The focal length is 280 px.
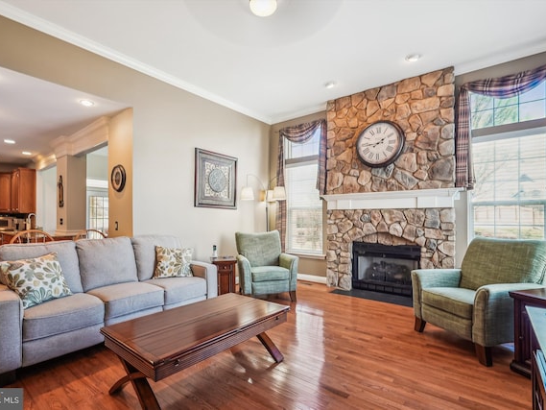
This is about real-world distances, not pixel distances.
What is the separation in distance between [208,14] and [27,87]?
2.20 metres

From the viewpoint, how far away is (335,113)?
4851 millimetres

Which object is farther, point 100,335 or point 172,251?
point 172,251

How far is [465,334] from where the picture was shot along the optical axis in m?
2.47

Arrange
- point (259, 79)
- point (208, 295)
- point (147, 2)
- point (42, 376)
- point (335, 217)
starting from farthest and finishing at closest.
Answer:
1. point (335, 217)
2. point (259, 79)
3. point (208, 295)
4. point (147, 2)
5. point (42, 376)

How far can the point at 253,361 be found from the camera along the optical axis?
231 cm

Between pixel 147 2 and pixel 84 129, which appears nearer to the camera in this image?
pixel 147 2

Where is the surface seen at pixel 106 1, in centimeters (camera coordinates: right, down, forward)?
(-151, -185, 251)

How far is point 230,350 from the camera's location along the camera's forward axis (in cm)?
249

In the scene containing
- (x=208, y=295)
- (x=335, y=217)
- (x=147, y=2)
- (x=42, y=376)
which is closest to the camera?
(x=42, y=376)

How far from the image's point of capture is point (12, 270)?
226 centimetres

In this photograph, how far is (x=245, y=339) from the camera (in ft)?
6.35

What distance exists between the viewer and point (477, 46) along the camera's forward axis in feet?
11.1

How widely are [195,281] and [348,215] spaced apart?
2.67 metres

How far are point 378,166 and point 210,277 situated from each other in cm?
293

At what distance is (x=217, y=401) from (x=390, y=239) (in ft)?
11.1

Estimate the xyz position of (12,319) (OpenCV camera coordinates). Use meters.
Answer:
(-1.85, 0.81, 1.94)

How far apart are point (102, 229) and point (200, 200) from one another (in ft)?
13.2

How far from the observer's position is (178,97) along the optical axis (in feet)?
13.4

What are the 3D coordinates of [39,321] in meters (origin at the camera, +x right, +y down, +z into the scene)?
(-1.75, 0.87, 2.06)

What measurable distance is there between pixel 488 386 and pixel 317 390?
122cm

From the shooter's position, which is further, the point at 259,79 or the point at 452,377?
the point at 259,79

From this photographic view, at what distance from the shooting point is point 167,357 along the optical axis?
4.84ft
